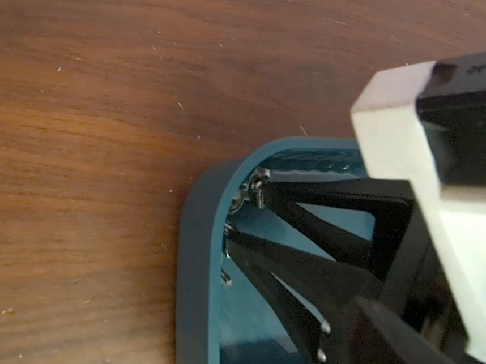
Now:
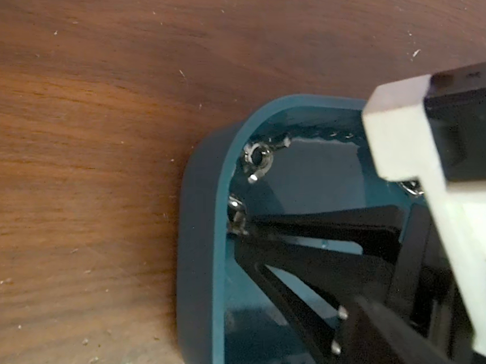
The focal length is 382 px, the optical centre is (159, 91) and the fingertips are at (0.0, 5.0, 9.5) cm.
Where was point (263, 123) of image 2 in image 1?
[263, 160]
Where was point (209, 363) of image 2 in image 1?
out of view
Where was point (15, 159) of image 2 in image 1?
[19, 191]
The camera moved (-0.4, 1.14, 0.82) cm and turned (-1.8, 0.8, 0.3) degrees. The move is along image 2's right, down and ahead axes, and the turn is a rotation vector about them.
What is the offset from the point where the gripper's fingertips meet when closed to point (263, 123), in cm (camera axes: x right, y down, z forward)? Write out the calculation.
Match in image 1: (263, 160)
Lens distortion: small, but non-square pixels can throw off triangulation
Depth ≈ 18.1 cm
Right of the camera = (x - centre x) × depth / focal length = (263 - 159) × 18.1 / 382 = 4.9 cm
Down from the camera = (y - centre y) × depth / focal length = (123 - 91) × 18.1 / 382 = 1.5 cm
Offset = (right, down, depth) - fingertips = (4.9, 1.5, 18.1) - (0.0, 5.0, 9.5) = (4.9, -3.5, 8.6) cm
Between the fingers? no
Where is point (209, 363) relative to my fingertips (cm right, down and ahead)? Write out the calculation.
Match in image 1: out of view, so can't triangulate
Depth ≈ 15.4 cm
Right of the camera ≈ 2.0 cm
Down from the camera ≈ 10.2 cm
Offset = (right, down, depth) - fingertips = (2.0, 10.2, 15.4) - (0.0, 5.0, 9.5) = (2.0, 5.2, 5.9) cm
Between the fingers? no
